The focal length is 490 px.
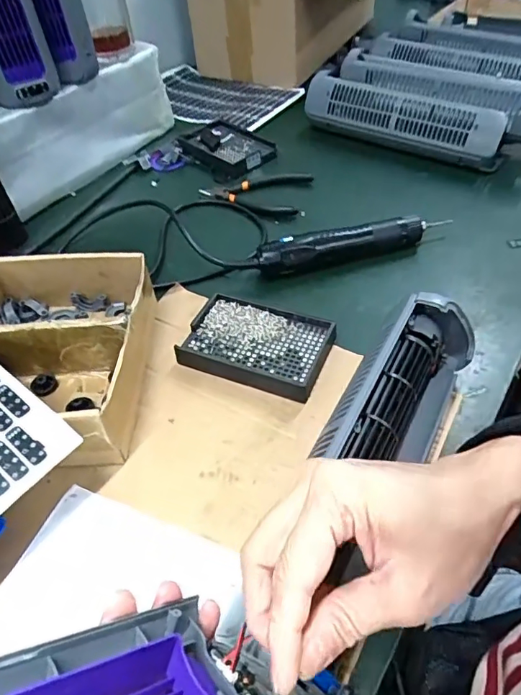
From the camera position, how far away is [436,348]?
0.42m

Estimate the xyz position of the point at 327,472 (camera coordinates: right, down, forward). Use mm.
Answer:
(28, 53, 207)

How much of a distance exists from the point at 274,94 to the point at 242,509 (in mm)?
778

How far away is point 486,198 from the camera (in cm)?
63.4

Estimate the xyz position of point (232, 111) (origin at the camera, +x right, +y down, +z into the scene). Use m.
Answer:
(-0.050, -0.418, 0.873)

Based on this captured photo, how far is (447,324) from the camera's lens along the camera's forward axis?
433 mm

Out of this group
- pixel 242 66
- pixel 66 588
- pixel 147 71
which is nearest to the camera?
pixel 66 588

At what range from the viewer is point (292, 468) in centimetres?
40.2

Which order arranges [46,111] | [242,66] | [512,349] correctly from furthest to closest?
[242,66] > [46,111] > [512,349]

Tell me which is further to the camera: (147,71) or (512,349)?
(147,71)

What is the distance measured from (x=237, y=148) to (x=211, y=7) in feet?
0.97

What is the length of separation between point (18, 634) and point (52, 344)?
0.757 feet

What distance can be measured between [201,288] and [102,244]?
0.18 meters

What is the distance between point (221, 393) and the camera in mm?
460

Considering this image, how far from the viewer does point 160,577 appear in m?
0.35

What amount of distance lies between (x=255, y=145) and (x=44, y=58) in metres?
0.30

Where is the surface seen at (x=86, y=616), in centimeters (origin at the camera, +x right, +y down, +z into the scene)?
(-11.8, 18.2, 33.4)

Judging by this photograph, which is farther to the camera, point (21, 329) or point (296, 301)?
point (296, 301)

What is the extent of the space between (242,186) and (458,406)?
16.79 inches

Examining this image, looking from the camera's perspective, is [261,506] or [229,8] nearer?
[261,506]

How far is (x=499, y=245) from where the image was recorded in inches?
22.30

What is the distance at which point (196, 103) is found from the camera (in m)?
0.91

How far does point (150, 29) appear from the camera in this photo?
98.3cm
